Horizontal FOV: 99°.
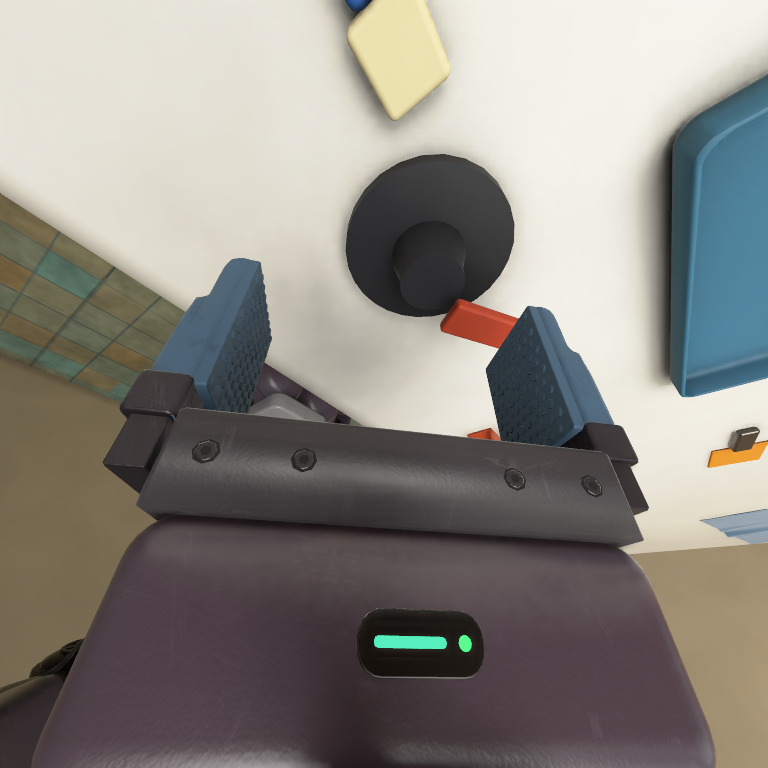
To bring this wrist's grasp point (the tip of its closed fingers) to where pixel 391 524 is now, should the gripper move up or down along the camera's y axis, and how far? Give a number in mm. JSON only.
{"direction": "down", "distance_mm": 49}

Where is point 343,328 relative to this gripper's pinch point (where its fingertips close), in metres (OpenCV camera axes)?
(-0.032, -0.016, 0.105)

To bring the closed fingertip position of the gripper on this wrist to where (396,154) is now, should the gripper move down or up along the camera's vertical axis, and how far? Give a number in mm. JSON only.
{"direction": "up", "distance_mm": 79}

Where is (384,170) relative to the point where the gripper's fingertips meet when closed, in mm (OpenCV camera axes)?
(-3, -75, 23)

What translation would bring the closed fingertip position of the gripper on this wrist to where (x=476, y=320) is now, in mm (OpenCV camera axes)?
(45, -9, 38)

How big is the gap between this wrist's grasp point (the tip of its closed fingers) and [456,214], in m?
0.073

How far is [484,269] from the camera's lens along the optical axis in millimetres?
184

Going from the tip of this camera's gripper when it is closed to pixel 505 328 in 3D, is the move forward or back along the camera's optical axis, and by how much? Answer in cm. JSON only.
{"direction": "forward", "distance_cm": 4.3}

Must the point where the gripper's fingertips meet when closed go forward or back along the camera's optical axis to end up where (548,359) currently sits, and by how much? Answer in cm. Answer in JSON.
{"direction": "back", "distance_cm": 2.5}

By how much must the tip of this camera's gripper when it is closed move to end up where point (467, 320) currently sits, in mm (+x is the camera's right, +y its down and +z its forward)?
(40, -9, 38)

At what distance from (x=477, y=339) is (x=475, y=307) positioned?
0.021 m

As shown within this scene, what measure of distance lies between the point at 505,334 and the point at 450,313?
0.034 m

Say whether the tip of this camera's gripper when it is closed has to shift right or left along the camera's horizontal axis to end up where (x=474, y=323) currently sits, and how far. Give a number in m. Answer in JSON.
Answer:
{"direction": "right", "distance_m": 0.044}

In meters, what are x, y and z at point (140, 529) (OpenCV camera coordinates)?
(-1.308, 0.782, 1.751)

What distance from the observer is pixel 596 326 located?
23.2 centimetres

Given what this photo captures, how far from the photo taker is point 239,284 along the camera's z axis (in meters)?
0.099

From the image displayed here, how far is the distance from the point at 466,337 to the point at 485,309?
0.060ft

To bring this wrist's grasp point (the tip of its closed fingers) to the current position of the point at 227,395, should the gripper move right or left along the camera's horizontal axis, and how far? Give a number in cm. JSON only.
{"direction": "left", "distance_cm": 4.6}

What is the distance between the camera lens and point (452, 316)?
166 millimetres

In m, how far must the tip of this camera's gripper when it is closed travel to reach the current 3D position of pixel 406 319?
0.101
